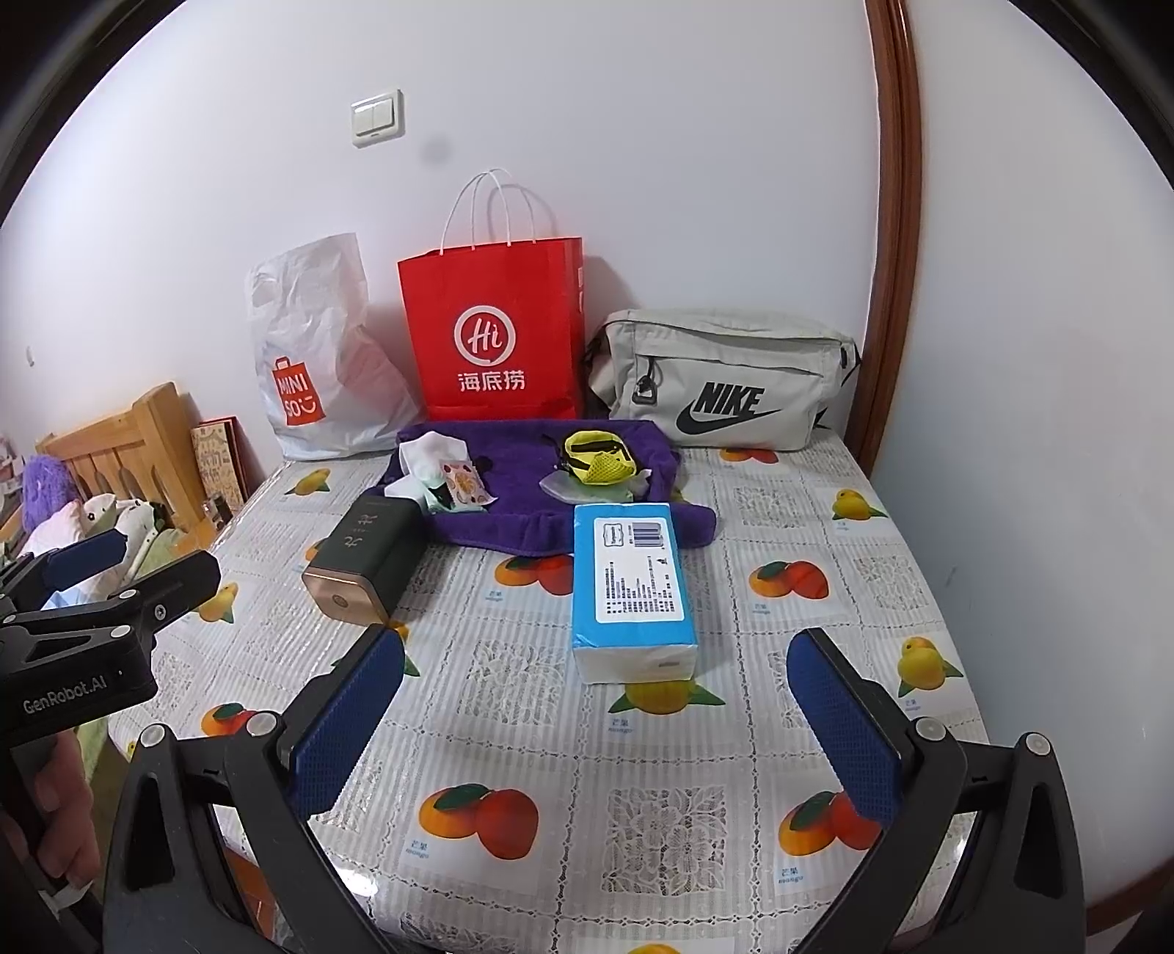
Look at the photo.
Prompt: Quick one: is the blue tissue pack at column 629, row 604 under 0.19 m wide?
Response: Yes.

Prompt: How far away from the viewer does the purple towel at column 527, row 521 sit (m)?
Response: The depth is 0.43 m.

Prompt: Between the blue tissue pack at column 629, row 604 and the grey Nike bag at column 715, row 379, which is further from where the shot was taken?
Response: I'd go with the grey Nike bag.

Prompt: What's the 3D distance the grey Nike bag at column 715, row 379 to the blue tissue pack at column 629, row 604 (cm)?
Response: Estimated: 35 cm.

